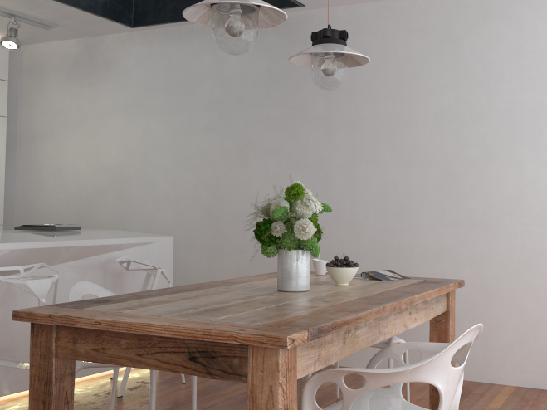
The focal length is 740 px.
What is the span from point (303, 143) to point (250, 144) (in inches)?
17.2

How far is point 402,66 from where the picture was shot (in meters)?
4.90

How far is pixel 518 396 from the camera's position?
14.1 feet

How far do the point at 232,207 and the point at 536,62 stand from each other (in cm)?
236

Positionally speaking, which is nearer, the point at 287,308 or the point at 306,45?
the point at 287,308

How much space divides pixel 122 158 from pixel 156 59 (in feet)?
2.81

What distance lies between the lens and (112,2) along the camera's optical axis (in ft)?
18.4

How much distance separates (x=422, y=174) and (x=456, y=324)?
99cm

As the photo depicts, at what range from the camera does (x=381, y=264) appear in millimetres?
4958

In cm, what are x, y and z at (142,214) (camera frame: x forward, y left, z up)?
(591, 105, -7)

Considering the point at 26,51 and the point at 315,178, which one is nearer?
the point at 315,178

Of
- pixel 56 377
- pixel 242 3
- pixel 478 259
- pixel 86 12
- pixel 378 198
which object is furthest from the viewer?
pixel 86 12

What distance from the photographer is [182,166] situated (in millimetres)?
5733

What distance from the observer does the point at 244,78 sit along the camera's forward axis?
18.0 feet

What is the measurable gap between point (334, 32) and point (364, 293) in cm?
118

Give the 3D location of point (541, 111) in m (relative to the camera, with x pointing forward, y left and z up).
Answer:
(4.48, -1.65, 0.58)

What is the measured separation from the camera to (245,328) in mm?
2032

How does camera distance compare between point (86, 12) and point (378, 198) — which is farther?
point (86, 12)

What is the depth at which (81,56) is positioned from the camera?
6235mm

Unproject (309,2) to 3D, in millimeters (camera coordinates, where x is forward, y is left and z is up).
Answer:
(5060, -248, 1407)

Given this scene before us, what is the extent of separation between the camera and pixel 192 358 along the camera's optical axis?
82.2 inches

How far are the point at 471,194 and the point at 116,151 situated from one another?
291 cm

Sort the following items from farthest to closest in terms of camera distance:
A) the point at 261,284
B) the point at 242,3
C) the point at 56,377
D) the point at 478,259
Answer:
the point at 478,259 > the point at 261,284 > the point at 242,3 > the point at 56,377
